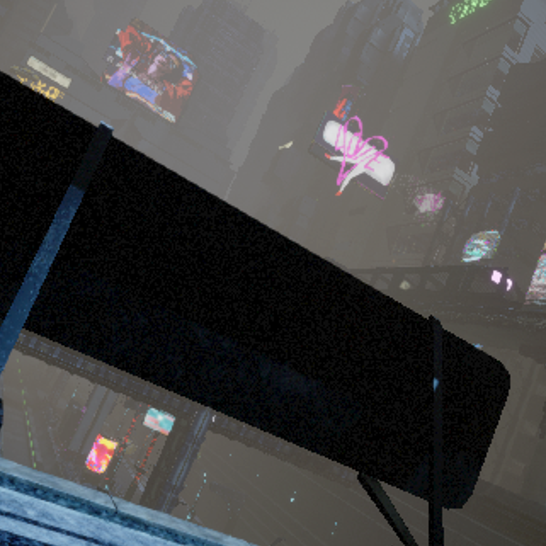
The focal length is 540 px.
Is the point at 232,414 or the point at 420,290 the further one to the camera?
the point at 420,290

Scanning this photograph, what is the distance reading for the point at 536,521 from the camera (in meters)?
27.3

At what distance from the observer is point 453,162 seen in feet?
241

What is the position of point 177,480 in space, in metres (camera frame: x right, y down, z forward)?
(-5.65, 12.04, 30.45)

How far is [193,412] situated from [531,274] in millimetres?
36035

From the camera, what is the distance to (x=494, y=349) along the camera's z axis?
49264mm

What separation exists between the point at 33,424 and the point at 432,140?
63480mm

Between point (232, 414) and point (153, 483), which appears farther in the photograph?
point (153, 483)

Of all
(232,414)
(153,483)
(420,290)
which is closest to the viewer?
(232,414)

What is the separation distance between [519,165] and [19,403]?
65.9 metres

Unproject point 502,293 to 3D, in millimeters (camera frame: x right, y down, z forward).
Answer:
(14070, 1424, 36118)

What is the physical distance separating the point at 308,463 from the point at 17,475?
3306 cm

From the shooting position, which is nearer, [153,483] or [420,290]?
[153,483]

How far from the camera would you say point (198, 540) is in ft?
12.9

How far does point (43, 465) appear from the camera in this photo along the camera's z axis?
48.0 m

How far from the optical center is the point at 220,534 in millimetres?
4222

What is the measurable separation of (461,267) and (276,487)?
22568 mm

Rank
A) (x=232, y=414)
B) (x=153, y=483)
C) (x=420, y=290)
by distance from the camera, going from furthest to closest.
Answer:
1. (x=420, y=290)
2. (x=153, y=483)
3. (x=232, y=414)

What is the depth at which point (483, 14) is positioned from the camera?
8322 cm

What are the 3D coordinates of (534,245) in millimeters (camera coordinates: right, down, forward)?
(23249, -2256, 52764)

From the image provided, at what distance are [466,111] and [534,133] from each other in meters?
21.8

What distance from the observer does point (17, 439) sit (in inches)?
2078

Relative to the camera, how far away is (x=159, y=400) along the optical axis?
30213 millimetres
